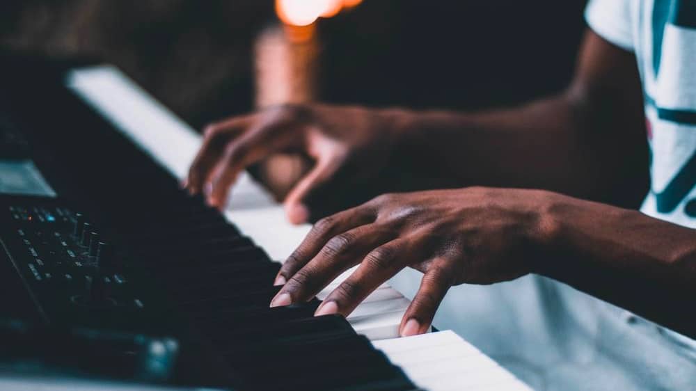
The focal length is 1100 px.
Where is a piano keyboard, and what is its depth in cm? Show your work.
Position in the image: (266, 212)
Edges: (78, 69), (523, 389)
Apparent size = sqrt((523 - 78)^2 + (389 - 69)^2) = 548 px
True size: about 38.0 cm
Distance from the camera = focal length * true size / apparent size = 1100 * 38.0 / 548 = 76.3 cm
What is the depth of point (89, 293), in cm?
58.0
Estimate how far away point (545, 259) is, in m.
0.653
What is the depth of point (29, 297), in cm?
57.2
